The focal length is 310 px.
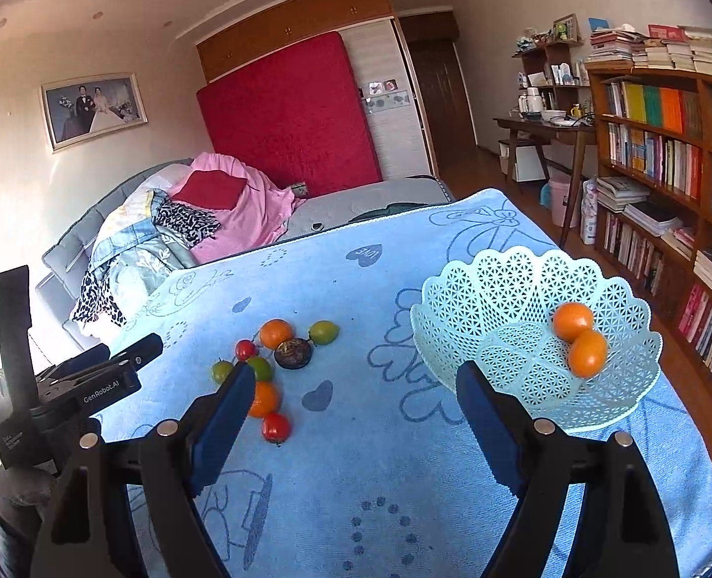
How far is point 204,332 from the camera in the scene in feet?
1.384

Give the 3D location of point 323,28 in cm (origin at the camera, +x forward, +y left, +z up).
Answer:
(241.3, 34.6, 284.2)

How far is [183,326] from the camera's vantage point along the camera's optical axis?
0.450m

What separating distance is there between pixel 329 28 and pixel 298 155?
1.569 m

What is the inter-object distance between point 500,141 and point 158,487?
10.773 ft

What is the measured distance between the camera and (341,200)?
2.099 m

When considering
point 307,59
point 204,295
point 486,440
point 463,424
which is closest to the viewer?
point 486,440

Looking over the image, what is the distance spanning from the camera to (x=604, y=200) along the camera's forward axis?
1207 mm

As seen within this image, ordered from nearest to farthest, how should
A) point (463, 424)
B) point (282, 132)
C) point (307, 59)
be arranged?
point (463, 424) < point (307, 59) < point (282, 132)

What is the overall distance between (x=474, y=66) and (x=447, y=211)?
14.691 feet

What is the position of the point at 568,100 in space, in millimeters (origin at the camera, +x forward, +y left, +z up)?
(1433, -1496, 1312)

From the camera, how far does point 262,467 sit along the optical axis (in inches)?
8.79

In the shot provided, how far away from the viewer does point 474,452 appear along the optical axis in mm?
185

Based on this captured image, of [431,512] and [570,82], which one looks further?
[570,82]

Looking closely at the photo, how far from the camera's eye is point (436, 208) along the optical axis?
0.593m

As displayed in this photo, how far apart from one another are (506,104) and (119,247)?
389.0 centimetres

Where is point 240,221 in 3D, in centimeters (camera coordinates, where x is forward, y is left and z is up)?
(158.0, 64.1, 37.2)

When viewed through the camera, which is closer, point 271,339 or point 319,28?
point 271,339

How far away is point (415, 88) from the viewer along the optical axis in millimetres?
2804

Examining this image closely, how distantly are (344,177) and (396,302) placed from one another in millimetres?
2900

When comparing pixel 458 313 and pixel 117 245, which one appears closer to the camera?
pixel 458 313

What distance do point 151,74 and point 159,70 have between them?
0.158m

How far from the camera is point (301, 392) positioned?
289mm
